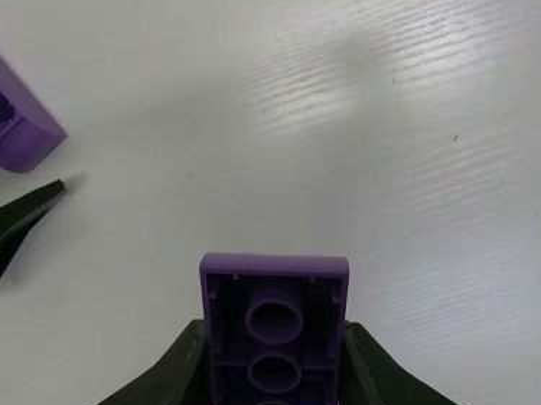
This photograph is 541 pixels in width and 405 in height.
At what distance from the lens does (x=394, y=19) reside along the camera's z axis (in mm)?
264

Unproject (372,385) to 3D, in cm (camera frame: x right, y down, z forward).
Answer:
(1.7, 3.0, 9.2)

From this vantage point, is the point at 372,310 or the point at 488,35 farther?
the point at 372,310

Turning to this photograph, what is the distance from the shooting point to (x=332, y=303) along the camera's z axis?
125 mm

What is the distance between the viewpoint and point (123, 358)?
12.79 inches

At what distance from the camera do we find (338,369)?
0.100 m

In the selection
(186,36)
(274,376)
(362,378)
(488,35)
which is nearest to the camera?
(362,378)

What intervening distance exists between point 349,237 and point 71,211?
15.0 centimetres

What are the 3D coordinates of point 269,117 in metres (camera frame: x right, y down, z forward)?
(-0.001, -0.041, 0.282)

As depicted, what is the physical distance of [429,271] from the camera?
28.6cm

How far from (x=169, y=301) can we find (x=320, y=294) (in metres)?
0.202

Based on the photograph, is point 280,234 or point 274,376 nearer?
point 274,376

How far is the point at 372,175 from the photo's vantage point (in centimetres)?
28.1

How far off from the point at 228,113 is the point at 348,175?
6.6 centimetres

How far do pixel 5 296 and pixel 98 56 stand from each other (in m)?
0.149

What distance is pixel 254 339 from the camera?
13.0cm

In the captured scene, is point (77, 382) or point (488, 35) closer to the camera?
point (488, 35)

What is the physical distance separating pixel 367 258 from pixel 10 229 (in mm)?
170

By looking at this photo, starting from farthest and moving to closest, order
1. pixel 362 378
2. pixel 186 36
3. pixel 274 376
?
pixel 186 36, pixel 274 376, pixel 362 378

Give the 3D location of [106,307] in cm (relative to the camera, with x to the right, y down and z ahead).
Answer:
(-9.3, 6.0, 31.9)

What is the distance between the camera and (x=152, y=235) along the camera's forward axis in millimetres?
305

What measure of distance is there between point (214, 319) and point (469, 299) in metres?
0.199

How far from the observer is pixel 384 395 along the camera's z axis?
8.9 cm
